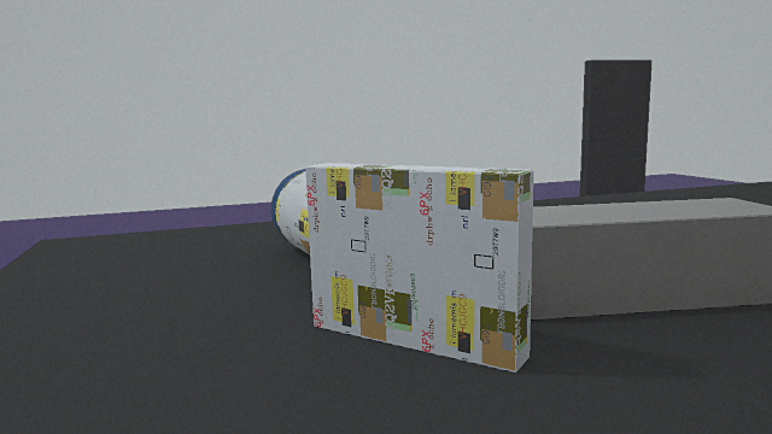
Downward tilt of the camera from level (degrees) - 11°
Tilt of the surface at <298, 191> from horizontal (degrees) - 48°
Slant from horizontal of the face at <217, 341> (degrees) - 0°
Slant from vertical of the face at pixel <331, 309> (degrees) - 0°
